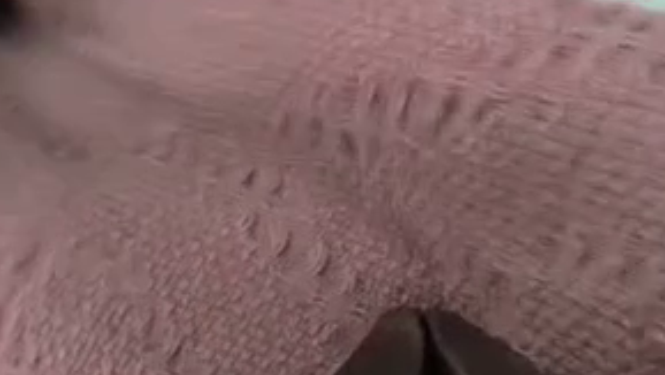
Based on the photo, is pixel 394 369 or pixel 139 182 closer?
pixel 394 369

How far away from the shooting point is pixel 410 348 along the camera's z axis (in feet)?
0.295

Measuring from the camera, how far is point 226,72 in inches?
5.15

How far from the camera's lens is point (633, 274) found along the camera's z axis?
0.094 meters

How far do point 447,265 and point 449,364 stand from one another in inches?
0.75

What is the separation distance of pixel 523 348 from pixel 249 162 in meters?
0.054

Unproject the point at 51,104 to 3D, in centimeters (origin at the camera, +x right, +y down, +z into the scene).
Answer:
(-5.2, -1.5, 14.0)

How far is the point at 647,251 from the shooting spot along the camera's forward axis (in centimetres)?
9.5

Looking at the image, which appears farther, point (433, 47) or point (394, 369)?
point (433, 47)

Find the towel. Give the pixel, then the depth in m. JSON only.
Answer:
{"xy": [396, 288], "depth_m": 0.103}

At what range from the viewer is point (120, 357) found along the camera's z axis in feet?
0.378

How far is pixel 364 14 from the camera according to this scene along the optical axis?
0.122 meters

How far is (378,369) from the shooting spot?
0.084 meters

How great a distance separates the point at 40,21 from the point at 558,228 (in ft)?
0.349

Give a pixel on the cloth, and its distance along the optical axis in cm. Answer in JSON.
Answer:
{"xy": [396, 203], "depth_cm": 11.0}

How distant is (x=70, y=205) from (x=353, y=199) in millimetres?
51

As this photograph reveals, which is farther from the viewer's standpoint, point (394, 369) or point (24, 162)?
point (24, 162)

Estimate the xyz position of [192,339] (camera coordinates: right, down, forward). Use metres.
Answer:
(-0.021, 0.023, 0.112)

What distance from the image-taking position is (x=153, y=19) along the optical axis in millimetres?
139
